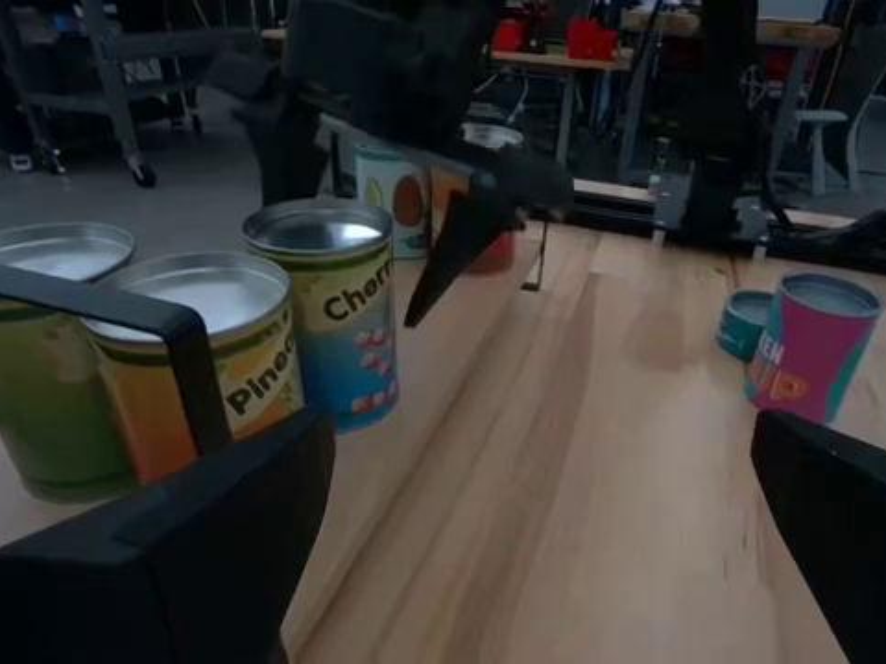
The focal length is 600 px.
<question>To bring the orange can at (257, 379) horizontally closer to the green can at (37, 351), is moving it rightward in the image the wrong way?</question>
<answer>yes</answer>
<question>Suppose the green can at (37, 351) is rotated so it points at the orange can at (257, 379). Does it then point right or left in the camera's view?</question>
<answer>right</answer>
